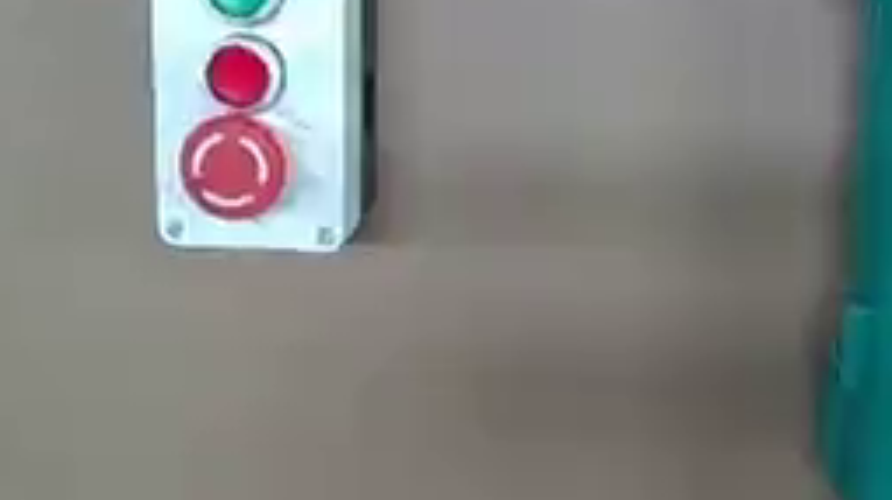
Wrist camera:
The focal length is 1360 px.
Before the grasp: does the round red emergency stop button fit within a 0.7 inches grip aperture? no
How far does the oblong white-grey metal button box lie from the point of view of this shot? 19.5 inches
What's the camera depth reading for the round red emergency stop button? 19.3 inches
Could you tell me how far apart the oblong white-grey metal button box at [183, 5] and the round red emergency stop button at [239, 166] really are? 2.5 inches
